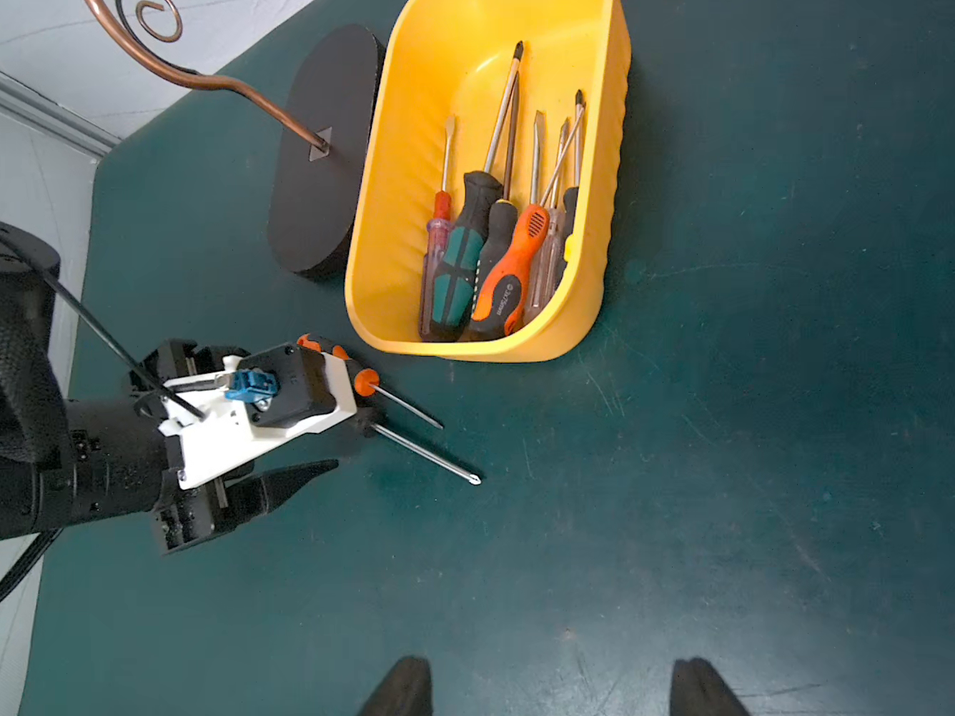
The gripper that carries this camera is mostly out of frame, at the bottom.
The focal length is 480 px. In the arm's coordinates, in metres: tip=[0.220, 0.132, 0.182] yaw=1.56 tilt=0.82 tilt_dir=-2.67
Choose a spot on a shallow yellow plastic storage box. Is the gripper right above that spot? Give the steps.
Shallow yellow plastic storage box: at (433, 83)
Where the gripper would land: (685, 601)
Gap right in the picture ≈ -0.151 m
Gap up in the picture ≈ 0.335 m
Picture right, in the arm's axes = (cos(yaw), sin(yaw)) = (cos(1.56), sin(1.56)) = (0.011, 1.000)
Picture up, in the arm's axes = (-sin(yaw), cos(yaw)) = (-1.000, 0.011)
Move = gap right * picture right + gap up * picture up = -0.151 * (0.011, 1.000) + 0.335 * (-1.000, 0.011) = (-0.337, -0.147) m
Goal = tip + move = (0.220, 0.132) + (-0.337, -0.147) = (-0.117, -0.015) m
Distance to move = sqrt((-0.337)^2 + (-0.147)^2) = 0.368 m
Lined up (within 0.02 m)? 0.368 >= 0.02, so no
